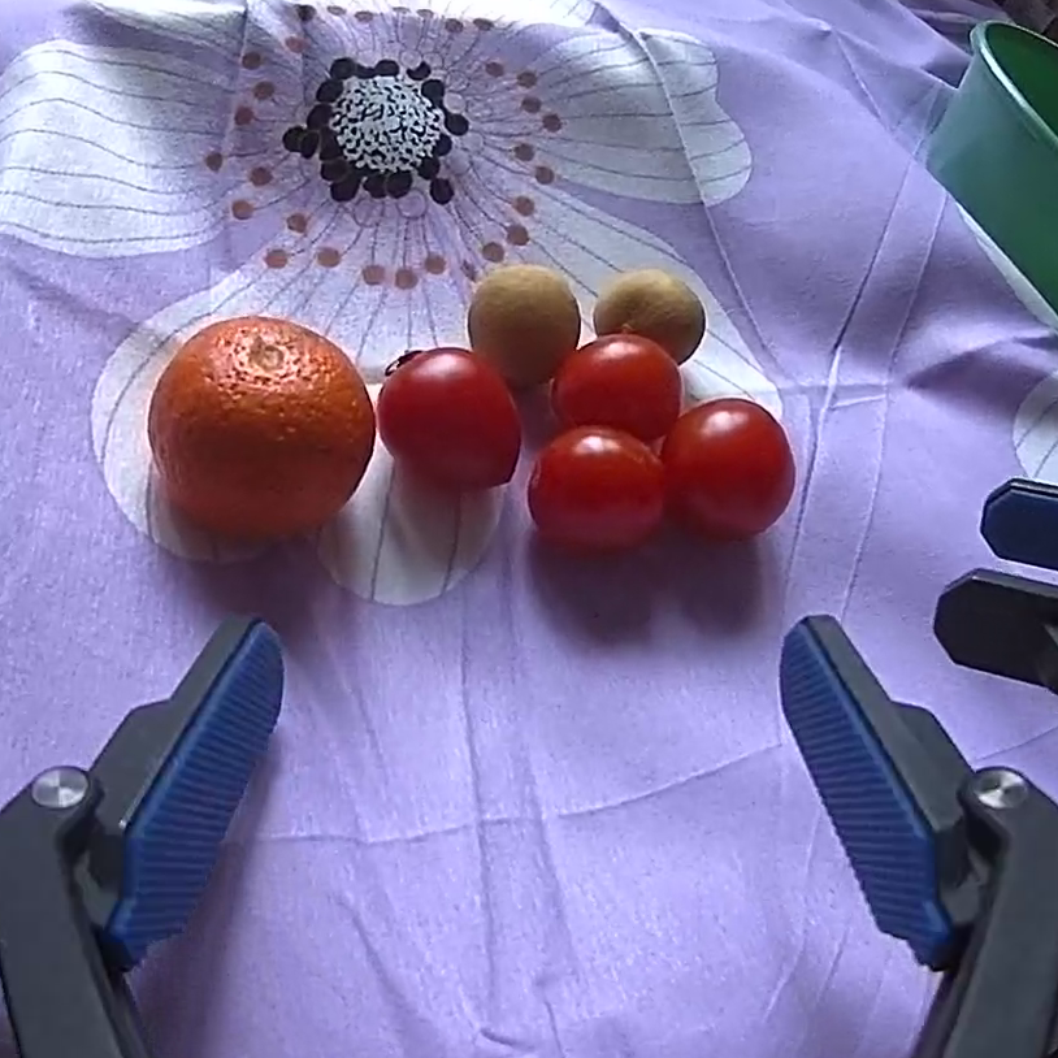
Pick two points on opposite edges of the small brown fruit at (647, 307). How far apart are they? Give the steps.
True size ≈ 2.6 cm
Endpoints: (605, 292), (705, 328)
Size in pixels = √((705 - 605)² + (328 - 292)²) = 106 px
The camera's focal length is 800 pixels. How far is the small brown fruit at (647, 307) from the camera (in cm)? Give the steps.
Distance = focal length × true size / size in pixels = 800 × 2.6 / 106 = 19.6 cm
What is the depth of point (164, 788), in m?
0.074
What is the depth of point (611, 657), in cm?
15.2
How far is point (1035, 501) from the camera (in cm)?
14.9
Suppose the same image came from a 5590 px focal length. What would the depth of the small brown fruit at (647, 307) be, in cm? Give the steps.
Distance = focal length × true size / size in pixels = 5590 × 2.6 / 106 = 137.1 cm
